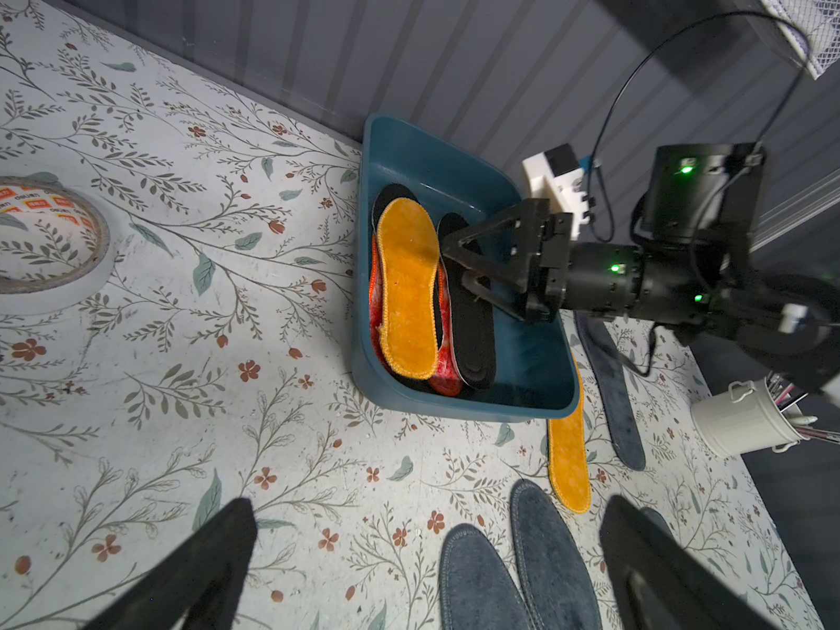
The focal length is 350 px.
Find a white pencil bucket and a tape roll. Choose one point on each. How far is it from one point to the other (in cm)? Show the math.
White pencil bucket: pixel (739, 423), depth ≈ 54.9 cm
Tape roll: pixel (19, 245), depth ≈ 24.5 cm
Gap in the image plane ≈ 79.9 cm
Depth gap = 54.9 - 24.5 = 30.4 cm
Straight-line distance = √(gap in the image plane² + depth gap²) = √(79.9² + 30.4²) = 85.5 cm
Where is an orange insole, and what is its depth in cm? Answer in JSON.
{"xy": [407, 237], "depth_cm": 39.7}
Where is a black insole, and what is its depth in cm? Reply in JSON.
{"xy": [474, 350], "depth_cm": 38.3}
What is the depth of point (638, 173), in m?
0.596
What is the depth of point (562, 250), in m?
0.274
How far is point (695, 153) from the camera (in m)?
0.235
